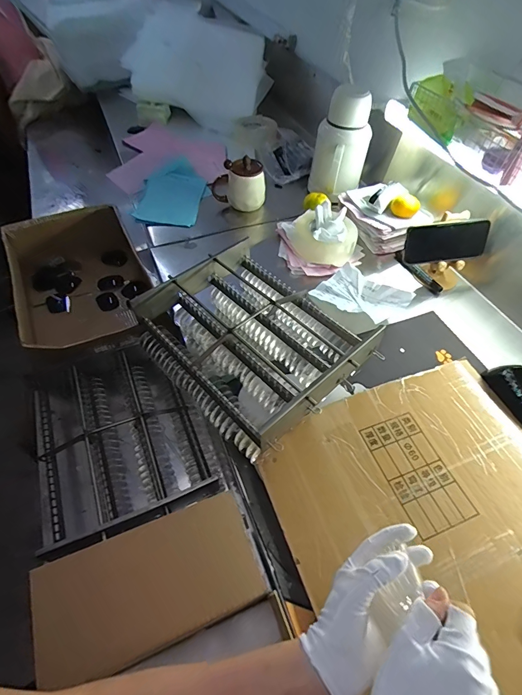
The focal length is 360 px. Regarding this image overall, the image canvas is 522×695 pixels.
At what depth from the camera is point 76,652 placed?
0.373 metres

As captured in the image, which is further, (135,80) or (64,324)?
(135,80)

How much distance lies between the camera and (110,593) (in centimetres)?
40.7

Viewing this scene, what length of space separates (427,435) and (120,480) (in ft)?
1.640

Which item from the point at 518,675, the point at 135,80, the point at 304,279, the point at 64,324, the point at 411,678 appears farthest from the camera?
the point at 135,80

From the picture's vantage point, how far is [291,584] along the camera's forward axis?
1.412 feet

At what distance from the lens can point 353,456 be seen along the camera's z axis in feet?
1.722

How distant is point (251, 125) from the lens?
1167 millimetres

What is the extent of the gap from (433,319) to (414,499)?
36.0 cm

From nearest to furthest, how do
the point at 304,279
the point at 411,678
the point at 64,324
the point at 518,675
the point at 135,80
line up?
the point at 411,678 < the point at 518,675 < the point at 304,279 < the point at 64,324 < the point at 135,80

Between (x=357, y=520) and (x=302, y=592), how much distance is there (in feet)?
0.364

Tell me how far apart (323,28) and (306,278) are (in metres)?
1.054

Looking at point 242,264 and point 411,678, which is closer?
point 411,678

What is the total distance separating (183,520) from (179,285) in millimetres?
365

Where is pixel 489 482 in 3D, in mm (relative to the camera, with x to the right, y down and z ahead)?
(322, 191, 511)

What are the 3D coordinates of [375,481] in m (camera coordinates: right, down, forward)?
(0.160, 0.187, 0.505)

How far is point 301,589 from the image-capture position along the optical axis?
0.427 meters

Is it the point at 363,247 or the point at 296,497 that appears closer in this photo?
the point at 296,497

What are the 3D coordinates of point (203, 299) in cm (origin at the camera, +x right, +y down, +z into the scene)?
(-10.8, -9.1, 67.9)

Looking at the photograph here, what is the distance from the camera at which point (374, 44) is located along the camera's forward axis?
886mm

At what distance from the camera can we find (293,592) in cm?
42.5

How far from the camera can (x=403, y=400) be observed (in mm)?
582

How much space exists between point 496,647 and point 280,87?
1524mm
